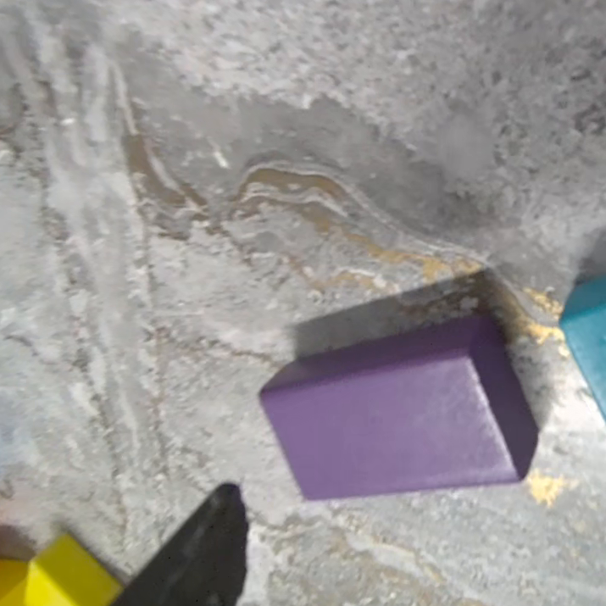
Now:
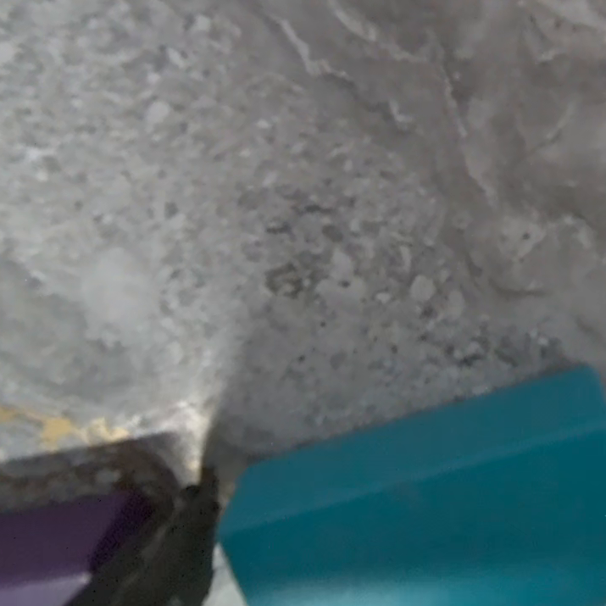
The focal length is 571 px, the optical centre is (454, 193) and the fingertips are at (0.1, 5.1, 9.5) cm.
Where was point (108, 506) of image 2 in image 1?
[473, 320]
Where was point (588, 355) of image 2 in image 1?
out of view
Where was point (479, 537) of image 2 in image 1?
out of view
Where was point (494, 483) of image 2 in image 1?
out of view
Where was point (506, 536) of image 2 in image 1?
out of view
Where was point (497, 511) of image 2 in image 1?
out of view
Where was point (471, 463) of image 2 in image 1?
out of view
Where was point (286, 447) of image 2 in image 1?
out of view
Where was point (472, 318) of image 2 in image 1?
out of view
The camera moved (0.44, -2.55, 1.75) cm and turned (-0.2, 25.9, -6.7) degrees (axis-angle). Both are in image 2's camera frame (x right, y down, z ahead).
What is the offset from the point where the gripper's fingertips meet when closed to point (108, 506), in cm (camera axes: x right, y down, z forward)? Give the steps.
Match in image 1: (473, 320)
Lens distortion: small
Corrected for the turn = (473, 320) rotated by (0.2, -25.9, 6.7) degrees = (183, 316)
Parallax in y = 316 - 506 = -190 px
Pixels from centre = 316 - 193 = 123 px
Depth = (focal length · move down - pixels from centre · move ahead) / parallax = (571 · (-2.55) - 123 · 1.75) / (-190) = (-1456.05 - 215.25) / (-190) = -1671.3 / (-190) = 8.8 cm
Right of the camera ≈ -5.3 cm
Down from the camera ≈ 4.5 cm
From the fingertips = (right, down, depth) - fingertips = (-5.3, 4.5, 8.8) - (0.1, 5.1, 9.5) = (-5.4, -0.6, -0.7) cm
Between the fingers? no
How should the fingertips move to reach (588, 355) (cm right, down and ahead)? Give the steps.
Match in image 1: out of view, so can't triangulate
Depth ≈ 9.3 cm
Right of the camera ≈ 2.2 cm
Down from the camera ≈ 2.5 cm
From the fingertips = (right, down, depth) - fingertips = (2.2, 2.5, 9.3) - (0.1, 5.1, 9.5) = (2.1, -2.6, -0.2) cm
Between the fingers? no
